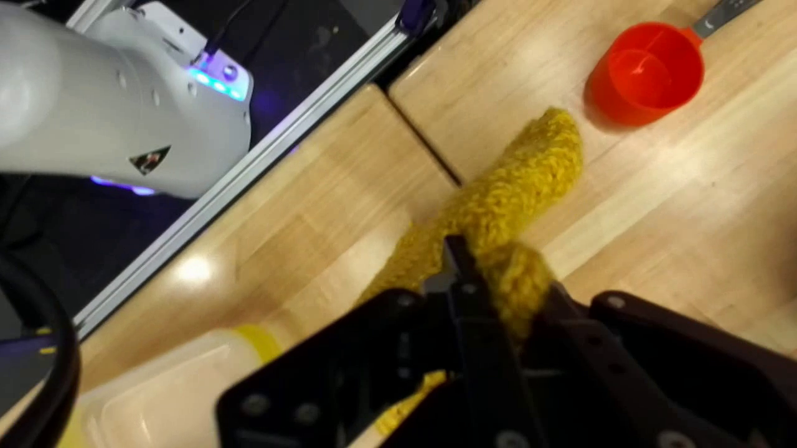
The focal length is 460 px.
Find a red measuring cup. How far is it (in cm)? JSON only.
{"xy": [646, 78], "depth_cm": 33.3}
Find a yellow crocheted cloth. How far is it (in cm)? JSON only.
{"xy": [505, 259], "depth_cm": 15.0}
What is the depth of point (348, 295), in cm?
38.6
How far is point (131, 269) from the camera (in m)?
0.500
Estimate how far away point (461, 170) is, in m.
0.366
